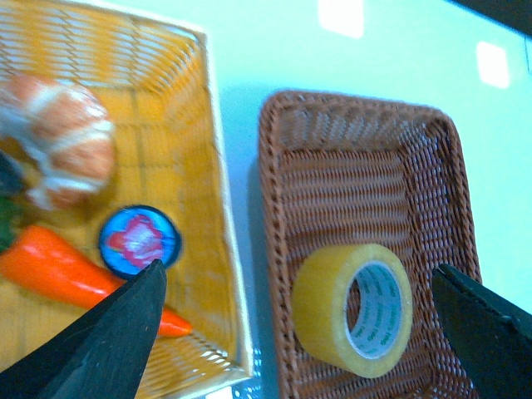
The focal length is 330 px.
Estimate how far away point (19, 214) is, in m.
0.234
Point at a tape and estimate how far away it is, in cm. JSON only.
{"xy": [353, 307], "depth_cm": 34.5}
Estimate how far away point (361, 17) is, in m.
0.447
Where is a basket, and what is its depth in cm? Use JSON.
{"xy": [357, 108], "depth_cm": 32.4}
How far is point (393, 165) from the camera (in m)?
0.400
